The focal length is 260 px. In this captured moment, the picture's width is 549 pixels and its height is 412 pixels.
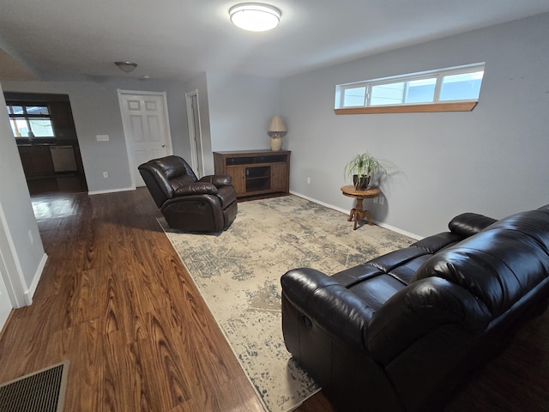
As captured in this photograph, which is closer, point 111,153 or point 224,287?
point 224,287

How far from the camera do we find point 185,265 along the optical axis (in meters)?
2.54

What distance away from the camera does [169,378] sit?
141cm

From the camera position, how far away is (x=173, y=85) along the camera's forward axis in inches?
218

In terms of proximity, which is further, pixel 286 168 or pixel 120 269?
pixel 286 168

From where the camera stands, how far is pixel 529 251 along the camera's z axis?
85 centimetres

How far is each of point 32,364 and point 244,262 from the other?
5.30 feet

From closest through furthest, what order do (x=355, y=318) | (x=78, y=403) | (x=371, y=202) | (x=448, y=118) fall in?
1. (x=355, y=318)
2. (x=78, y=403)
3. (x=448, y=118)
4. (x=371, y=202)

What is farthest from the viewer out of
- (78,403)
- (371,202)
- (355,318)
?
(371,202)

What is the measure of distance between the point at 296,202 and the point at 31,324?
3735 millimetres

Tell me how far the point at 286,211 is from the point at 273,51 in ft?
7.41

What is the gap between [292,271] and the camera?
4.37ft

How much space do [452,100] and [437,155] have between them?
22.8 inches

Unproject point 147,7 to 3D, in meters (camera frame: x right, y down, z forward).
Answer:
(-0.99, -1.54, 1.98)

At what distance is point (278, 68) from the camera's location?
4129 mm

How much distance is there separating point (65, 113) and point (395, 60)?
338 inches

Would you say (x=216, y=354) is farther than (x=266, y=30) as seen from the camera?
No

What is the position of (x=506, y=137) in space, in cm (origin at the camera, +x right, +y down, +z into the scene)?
(213, -63, 235)

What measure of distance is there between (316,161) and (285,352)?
11.5ft

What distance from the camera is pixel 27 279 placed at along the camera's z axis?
6.76 feet

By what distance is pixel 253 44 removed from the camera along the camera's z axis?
2.90 m

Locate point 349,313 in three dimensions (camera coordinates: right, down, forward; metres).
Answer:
(0.30, 0.43, 1.03)

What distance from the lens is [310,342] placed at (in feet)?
4.13
